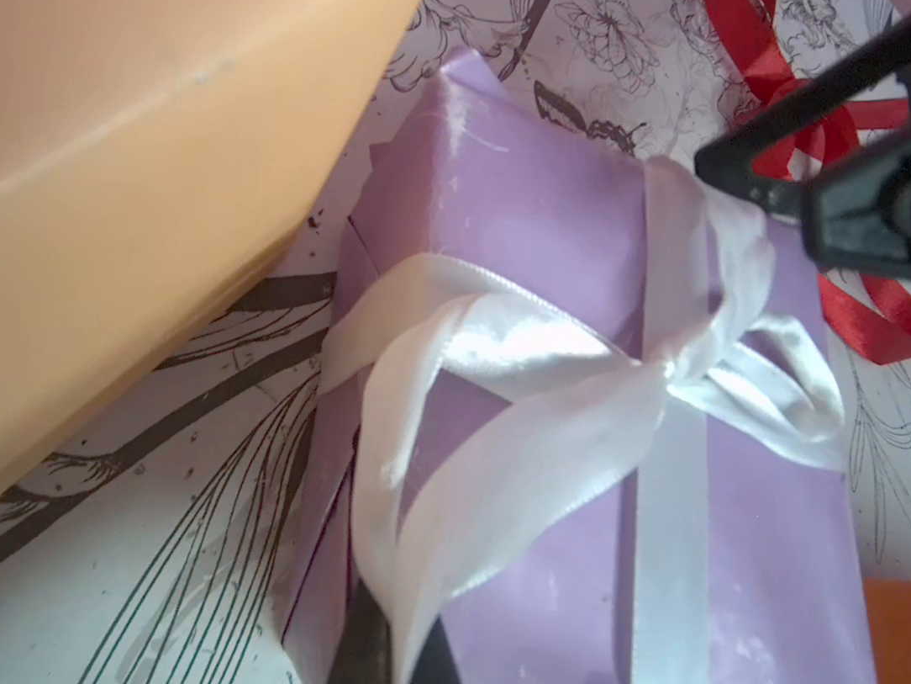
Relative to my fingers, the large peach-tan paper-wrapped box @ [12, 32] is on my left.
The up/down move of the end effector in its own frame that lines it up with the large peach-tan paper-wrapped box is 84 millimeters up.
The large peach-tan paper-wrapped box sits 48 millimeters from the camera.
